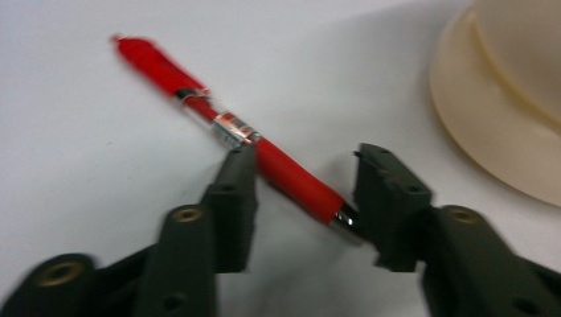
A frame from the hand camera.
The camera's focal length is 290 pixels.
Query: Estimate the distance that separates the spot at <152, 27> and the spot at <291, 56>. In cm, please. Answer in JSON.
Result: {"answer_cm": 7.9}
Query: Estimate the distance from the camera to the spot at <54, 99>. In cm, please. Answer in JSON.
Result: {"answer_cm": 13.4}
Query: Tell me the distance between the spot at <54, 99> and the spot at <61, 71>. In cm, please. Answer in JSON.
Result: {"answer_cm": 1.8}
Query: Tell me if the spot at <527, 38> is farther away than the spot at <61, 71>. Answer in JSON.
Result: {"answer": false}
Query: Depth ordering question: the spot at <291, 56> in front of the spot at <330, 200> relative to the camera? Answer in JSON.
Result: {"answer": false}
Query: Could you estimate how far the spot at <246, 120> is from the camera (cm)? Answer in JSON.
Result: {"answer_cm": 12.8}
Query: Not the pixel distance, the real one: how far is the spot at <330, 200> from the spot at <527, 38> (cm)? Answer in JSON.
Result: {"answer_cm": 7.2}
